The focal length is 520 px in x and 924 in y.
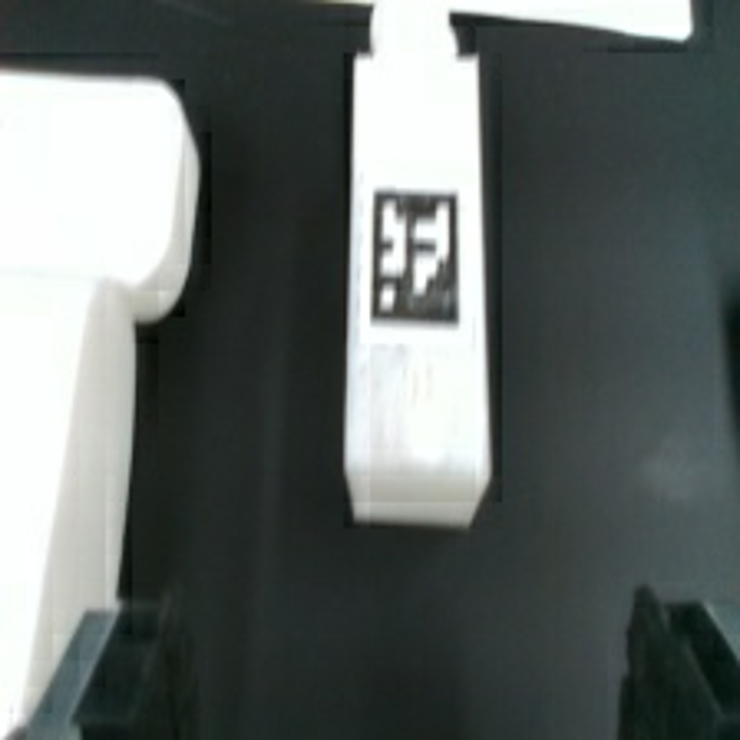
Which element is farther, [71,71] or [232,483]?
[71,71]

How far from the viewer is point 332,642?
132 millimetres

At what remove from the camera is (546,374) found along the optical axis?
0.144 meters

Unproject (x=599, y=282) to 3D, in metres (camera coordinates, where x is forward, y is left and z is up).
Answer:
(0.149, -0.064, 0.013)

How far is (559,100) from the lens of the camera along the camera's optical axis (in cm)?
16.1

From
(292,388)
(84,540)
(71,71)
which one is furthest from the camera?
(71,71)

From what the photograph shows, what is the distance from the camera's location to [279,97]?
6.47 inches

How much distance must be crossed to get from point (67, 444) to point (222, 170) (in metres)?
0.065

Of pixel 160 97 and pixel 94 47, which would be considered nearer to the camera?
pixel 160 97

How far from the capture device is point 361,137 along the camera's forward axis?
12.4cm

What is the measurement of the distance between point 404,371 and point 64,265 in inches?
3.41

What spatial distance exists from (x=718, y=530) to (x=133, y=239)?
0.156 metres

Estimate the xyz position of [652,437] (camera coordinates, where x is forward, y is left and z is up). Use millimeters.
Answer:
(140, -74, -11)

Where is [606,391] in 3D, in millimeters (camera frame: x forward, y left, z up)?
(143, -63, -4)

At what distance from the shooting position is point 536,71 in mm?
164

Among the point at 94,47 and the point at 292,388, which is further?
the point at 94,47

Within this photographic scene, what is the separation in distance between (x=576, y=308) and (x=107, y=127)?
0.429ft

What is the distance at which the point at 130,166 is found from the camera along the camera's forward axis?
13.7 centimetres

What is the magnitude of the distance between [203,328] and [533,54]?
11.2 centimetres

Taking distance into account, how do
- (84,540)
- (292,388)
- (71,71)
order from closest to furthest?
(84,540) → (292,388) → (71,71)

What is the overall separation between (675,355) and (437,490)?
0.252 ft

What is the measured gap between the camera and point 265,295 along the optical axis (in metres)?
0.151

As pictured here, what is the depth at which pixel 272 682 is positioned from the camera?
130mm
